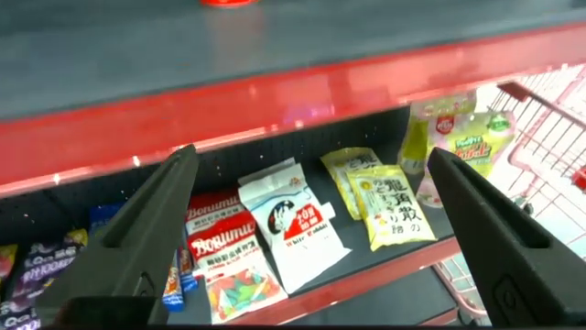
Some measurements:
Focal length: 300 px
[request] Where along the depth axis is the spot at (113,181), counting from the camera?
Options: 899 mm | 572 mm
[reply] 572 mm
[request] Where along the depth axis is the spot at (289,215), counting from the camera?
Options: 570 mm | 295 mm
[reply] 570 mm
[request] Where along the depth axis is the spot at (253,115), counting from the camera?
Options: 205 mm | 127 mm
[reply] 205 mm
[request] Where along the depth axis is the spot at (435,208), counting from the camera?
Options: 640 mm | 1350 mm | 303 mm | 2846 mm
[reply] 640 mm
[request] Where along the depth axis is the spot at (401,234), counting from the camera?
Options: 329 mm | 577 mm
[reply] 577 mm
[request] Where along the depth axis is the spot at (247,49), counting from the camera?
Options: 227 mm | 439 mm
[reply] 227 mm
